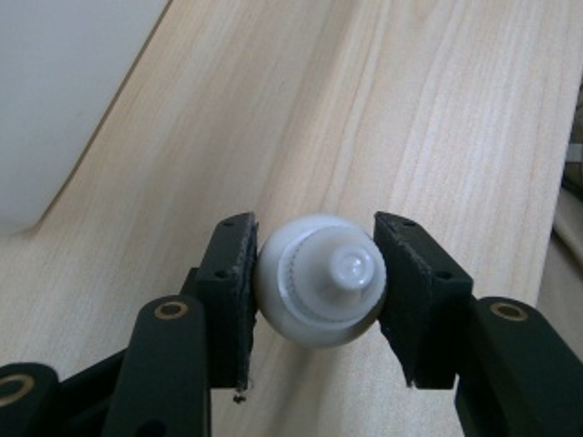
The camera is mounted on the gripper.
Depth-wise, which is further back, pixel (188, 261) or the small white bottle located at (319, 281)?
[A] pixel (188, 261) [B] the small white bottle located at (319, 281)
[A] pixel (188, 261)
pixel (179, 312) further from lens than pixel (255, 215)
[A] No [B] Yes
[A] No
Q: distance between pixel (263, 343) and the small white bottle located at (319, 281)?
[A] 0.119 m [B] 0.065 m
[B] 0.065 m
